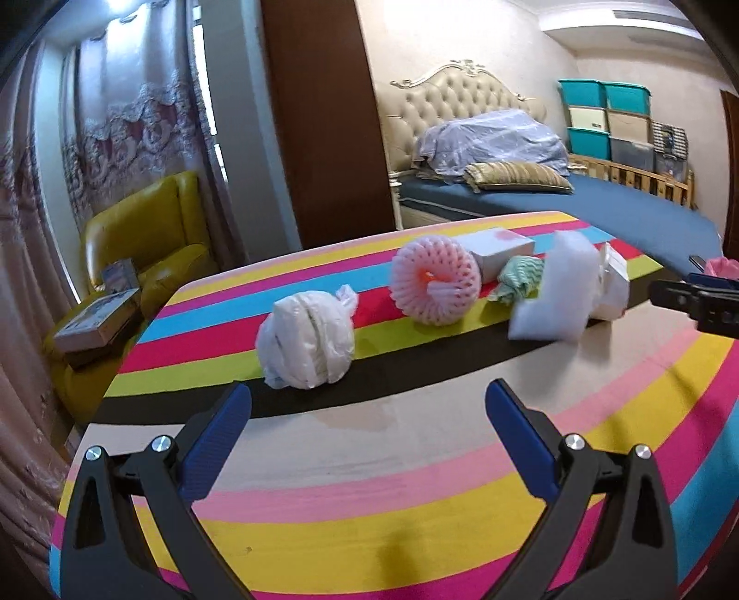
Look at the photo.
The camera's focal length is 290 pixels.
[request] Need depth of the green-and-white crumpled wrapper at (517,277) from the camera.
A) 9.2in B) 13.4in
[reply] A) 9.2in
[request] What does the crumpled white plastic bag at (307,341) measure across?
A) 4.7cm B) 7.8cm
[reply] B) 7.8cm
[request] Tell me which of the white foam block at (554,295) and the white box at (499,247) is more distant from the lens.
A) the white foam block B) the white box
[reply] B) the white box
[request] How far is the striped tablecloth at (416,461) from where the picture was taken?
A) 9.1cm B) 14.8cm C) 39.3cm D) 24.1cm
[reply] B) 14.8cm
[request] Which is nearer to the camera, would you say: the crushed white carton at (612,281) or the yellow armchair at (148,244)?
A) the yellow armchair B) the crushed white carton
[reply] B) the crushed white carton
